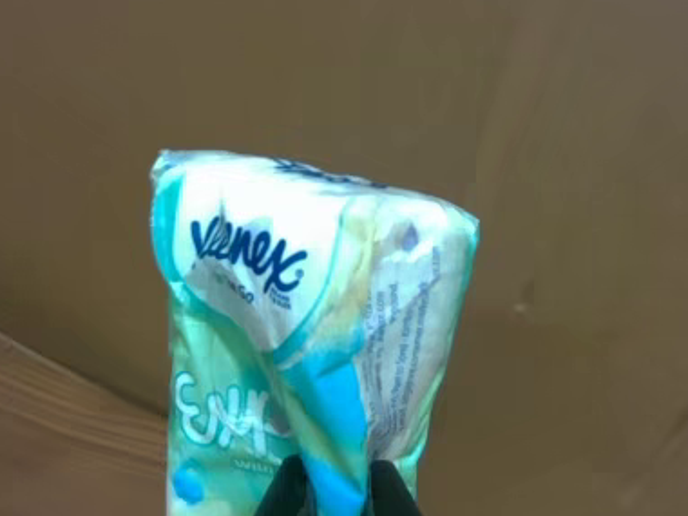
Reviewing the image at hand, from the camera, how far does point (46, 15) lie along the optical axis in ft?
1.032

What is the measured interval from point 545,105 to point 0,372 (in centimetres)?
47.5

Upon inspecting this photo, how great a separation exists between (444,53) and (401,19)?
23mm

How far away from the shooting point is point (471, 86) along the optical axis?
0.247 meters

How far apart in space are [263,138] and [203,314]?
22.8 centimetres

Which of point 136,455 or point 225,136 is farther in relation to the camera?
point 136,455

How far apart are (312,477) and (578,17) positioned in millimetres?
205

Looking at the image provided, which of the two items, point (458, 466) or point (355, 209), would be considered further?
point (458, 466)

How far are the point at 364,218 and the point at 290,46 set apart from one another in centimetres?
21.6

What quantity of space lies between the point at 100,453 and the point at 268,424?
414 millimetres

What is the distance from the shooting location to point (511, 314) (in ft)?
0.992

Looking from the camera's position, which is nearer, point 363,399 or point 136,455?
point 363,399

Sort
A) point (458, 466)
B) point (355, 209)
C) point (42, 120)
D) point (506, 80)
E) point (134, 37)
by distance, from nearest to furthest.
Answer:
1. point (355, 209)
2. point (506, 80)
3. point (134, 37)
4. point (42, 120)
5. point (458, 466)

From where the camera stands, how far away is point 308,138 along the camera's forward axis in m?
0.292

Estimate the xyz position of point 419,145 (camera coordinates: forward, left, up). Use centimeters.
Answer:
(27.1, -3.5, 5.1)

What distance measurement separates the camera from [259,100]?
0.956 ft

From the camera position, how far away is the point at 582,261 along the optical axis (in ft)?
0.888

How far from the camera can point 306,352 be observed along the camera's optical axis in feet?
0.244

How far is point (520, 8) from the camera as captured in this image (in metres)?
0.223

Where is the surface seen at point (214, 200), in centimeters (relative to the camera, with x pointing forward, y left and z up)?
(8.2, 1.8, 0.8)

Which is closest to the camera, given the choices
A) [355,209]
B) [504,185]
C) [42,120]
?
[355,209]

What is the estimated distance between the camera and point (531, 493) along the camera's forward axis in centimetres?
37.5

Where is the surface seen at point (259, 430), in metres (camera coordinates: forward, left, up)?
(0.088, 0.013, -0.026)
